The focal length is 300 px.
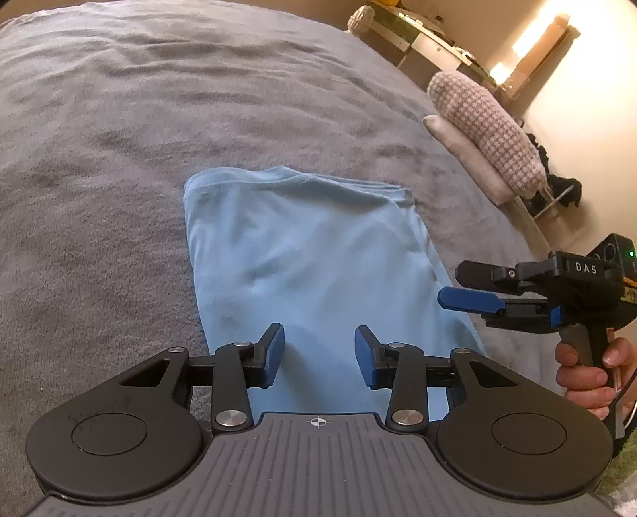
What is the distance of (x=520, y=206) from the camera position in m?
0.588

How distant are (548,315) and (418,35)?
1461mm

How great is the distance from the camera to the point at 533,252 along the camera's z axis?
0.477m

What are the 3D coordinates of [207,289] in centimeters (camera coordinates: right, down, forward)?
(-6.7, 1.8, 16.5)

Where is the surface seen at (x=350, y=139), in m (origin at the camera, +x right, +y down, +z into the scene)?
(0.037, -0.150, 0.349)

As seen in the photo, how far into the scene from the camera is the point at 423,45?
42.29 inches

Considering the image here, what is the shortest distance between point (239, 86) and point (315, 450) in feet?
1.244

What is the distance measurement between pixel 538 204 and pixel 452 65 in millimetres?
773

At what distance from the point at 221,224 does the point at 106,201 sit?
0.091 meters

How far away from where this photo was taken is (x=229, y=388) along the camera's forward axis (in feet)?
0.240

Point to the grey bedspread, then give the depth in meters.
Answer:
(119, 139), 0.196 meters

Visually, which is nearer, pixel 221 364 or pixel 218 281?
pixel 221 364

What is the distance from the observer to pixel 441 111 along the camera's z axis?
1.668 feet

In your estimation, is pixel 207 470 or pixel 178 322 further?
pixel 178 322

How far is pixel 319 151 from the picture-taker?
1.000 feet

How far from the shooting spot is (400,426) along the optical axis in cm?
6.0

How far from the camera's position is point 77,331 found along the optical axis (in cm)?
12.1

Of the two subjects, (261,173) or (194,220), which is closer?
(194,220)
